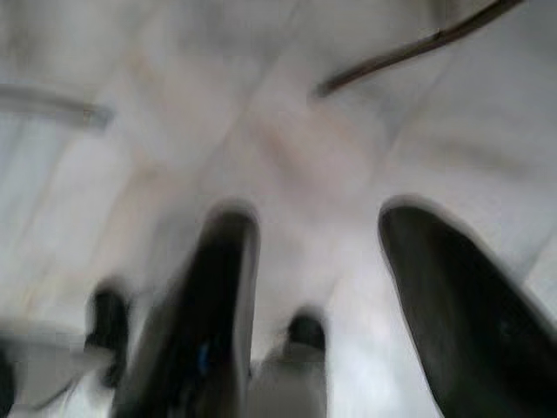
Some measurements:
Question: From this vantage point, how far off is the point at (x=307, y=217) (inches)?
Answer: approx. 25 in

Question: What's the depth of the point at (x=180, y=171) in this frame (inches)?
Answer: approx. 26 in

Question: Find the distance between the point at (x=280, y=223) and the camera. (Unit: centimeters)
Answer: approx. 63 cm

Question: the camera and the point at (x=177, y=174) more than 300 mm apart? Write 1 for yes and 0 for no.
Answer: 1

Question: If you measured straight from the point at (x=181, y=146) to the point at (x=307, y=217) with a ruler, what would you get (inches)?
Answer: approx. 11 in

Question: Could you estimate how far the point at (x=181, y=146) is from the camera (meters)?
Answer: approx. 0.67 m

